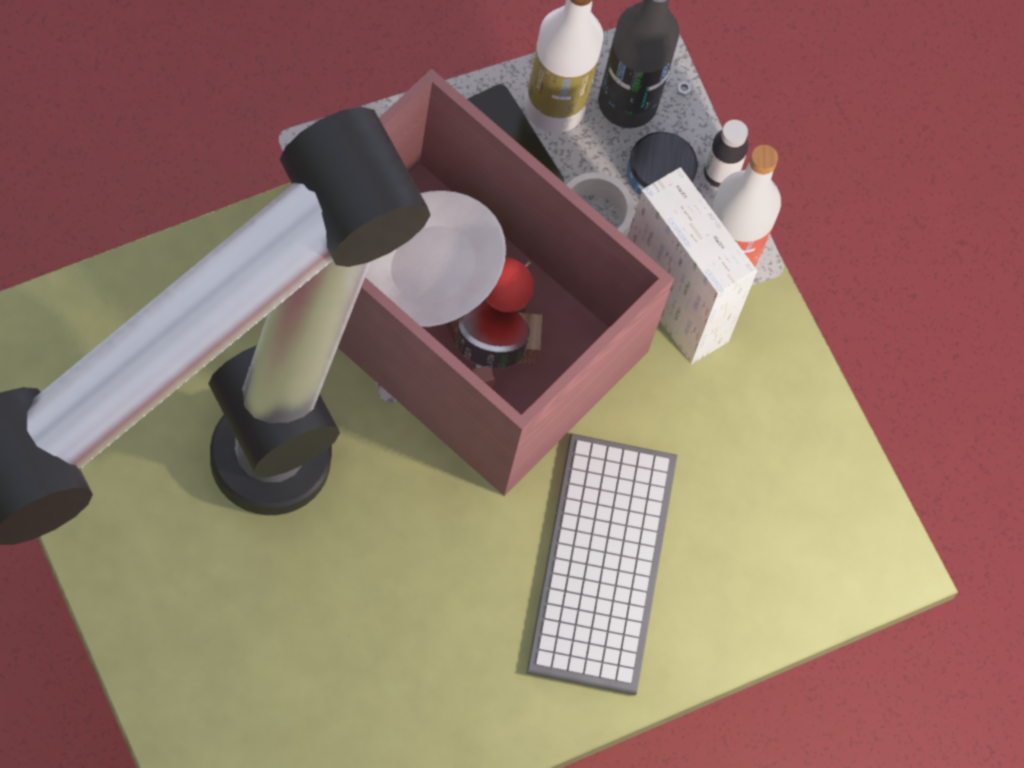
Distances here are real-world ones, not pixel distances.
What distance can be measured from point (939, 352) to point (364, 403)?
3.756ft

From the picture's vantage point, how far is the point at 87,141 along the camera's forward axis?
15.361 ft

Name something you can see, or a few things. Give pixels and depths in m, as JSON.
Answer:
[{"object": "plate", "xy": [444, 261], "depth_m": 3.826}, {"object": "bottle", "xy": [726, 152], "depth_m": 3.932}]

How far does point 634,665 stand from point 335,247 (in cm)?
81.1

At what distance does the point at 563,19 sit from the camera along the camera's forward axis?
3.812 m

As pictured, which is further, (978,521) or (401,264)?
(978,521)

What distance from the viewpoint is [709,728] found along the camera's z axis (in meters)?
4.441

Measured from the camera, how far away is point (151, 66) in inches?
186.48

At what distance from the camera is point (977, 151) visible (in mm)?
4813

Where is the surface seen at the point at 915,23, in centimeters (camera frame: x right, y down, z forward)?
(60.7, -54.3, 488.4)

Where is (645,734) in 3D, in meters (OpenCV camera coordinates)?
(0.182, 0.478, 4.429)

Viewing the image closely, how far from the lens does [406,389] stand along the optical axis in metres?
3.814

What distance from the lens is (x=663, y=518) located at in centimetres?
382.8

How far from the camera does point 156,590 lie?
3.750 meters

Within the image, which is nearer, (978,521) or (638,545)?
(638,545)

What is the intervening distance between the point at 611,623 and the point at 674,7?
1380 millimetres

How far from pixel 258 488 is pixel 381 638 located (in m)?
0.226
